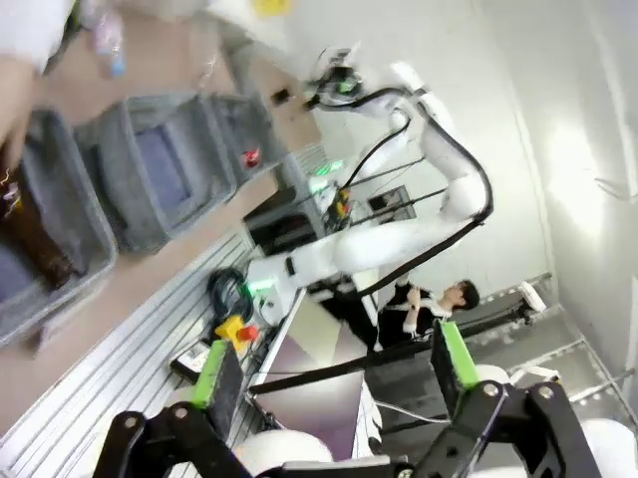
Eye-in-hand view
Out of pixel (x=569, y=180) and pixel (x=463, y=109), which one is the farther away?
pixel (x=463, y=109)

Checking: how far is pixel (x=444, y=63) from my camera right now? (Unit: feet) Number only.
9.4

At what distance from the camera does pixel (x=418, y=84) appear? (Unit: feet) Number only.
3.0

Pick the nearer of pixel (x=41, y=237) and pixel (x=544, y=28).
pixel (x=41, y=237)

